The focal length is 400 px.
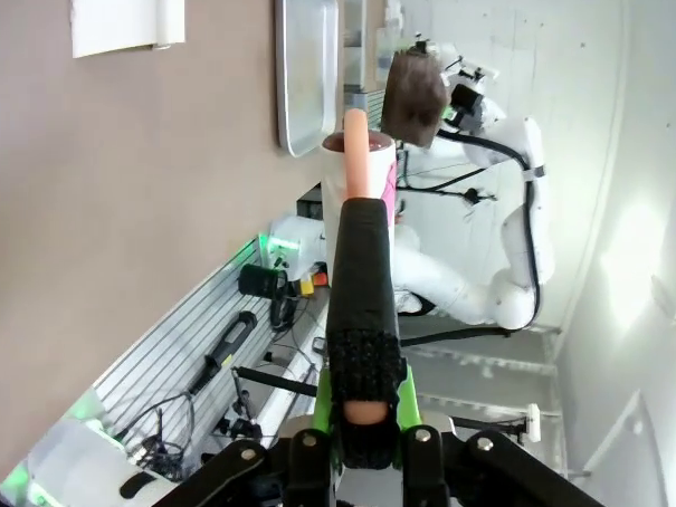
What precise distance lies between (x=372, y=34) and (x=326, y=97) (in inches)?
49.72

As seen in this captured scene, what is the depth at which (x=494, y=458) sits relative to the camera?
0.288 feet

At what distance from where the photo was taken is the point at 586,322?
324.8 cm

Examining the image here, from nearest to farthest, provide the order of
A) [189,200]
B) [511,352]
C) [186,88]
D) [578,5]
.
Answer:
1. [186,88]
2. [189,200]
3. [578,5]
4. [511,352]

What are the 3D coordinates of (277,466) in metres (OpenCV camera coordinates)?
(-0.016, 0.054, 0.093)

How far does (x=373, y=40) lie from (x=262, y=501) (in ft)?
7.366

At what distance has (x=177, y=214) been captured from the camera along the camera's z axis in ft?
1.640

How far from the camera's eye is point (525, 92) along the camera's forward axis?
3169mm

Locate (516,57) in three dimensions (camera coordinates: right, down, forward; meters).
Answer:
(1.572, -1.759, 3.061)

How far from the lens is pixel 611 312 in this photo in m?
2.723

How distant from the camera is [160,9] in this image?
295 millimetres

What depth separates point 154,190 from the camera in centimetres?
45.0

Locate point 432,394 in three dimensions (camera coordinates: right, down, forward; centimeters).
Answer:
(82.3, 121.3, 326.9)

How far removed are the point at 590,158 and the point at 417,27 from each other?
6.479 feet

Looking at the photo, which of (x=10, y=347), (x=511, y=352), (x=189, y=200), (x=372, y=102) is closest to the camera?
(x=10, y=347)

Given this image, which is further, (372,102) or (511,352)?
(511,352)

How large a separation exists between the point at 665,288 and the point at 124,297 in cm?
275.8

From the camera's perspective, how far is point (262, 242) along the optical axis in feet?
3.423

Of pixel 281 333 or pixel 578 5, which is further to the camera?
pixel 578 5

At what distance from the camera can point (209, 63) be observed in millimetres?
500

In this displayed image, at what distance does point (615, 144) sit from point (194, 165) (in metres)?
3.740

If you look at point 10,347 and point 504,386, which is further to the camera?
point 504,386

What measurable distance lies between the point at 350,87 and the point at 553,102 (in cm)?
224.1
